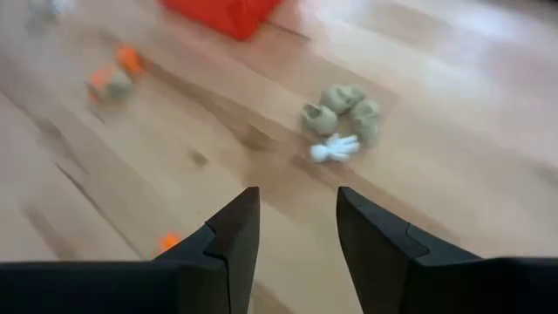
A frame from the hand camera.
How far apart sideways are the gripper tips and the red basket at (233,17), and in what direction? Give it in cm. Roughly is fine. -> left by 5
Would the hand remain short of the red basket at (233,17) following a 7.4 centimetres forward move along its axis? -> yep
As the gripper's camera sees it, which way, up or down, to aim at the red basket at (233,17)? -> up
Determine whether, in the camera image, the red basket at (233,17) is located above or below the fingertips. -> above
